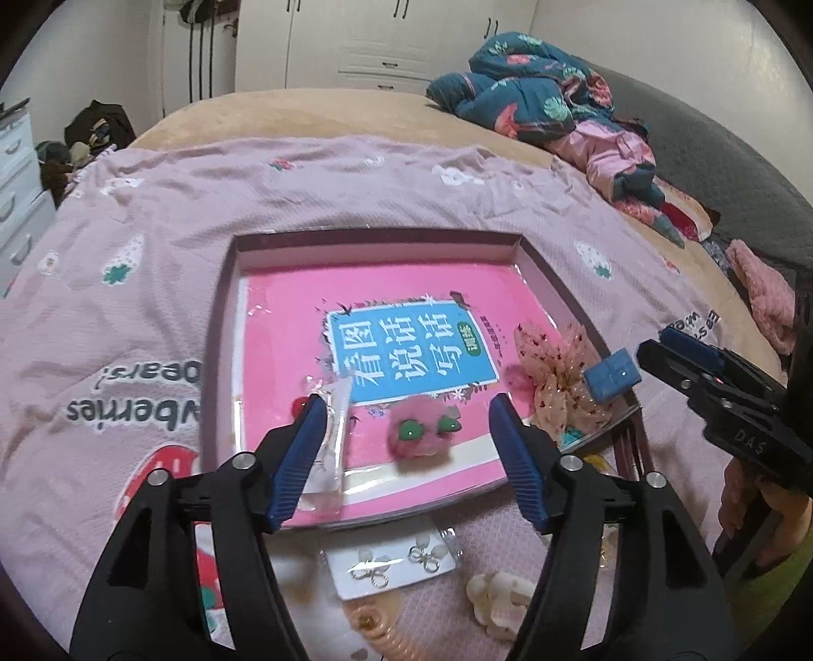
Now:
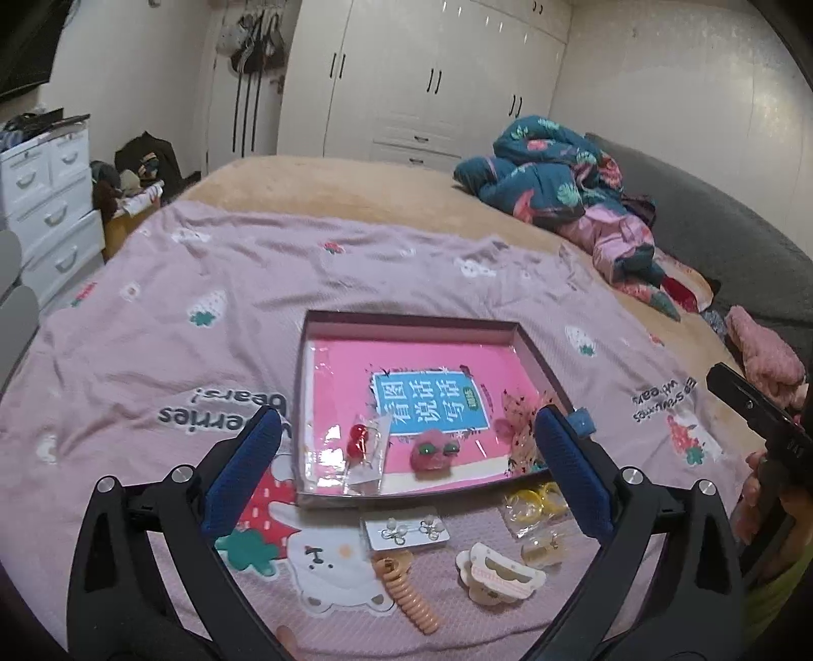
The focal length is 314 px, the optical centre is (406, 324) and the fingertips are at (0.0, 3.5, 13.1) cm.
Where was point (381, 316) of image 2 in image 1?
[336, 232]
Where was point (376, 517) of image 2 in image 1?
[342, 544]
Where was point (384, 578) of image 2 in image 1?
[364, 634]
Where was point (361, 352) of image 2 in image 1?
[311, 284]
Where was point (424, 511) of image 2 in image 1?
[413, 526]
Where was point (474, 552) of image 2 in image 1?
[494, 586]
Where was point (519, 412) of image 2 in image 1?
[539, 356]
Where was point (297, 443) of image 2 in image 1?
[213, 433]
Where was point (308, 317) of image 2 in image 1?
[235, 245]
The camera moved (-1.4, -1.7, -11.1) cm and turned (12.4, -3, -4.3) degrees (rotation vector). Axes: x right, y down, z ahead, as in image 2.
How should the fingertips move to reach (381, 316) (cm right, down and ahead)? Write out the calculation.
In image 1: (336, 232)
Lens distortion: too large to triangulate
Estimated depth ≈ 39.4 cm
Right of the camera = (x − centre x) × depth ÷ focal length = (381 − 406) × 39.4 ÷ 314 = -3.1 cm
Down from the camera = (y − centre y) × depth ÷ focal length = (316 − 324) × 39.4 ÷ 314 = -1.0 cm
From the fingertips = (right, down, depth) − fingertips = (-3.1, -1.0, 39.4) − (0.0, 3.5, 13.1) = (-3.1, -4.5, 26.3) cm
Is that point where the fingertips would close? no
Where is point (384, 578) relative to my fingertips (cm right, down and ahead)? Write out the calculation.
In image 1: (364, 634)
Lens distortion: too large to triangulate
Estimated depth ≈ 17.4 cm
Right of the camera ≈ -1.6 cm
Down from the camera ≈ 18.7 cm
From the fingertips = (right, down, depth) − fingertips = (-1.6, 18.7, 17.4) − (0.0, 3.5, 13.1) = (-1.6, 15.2, 4.3) cm
Is that point where the fingertips would close? no
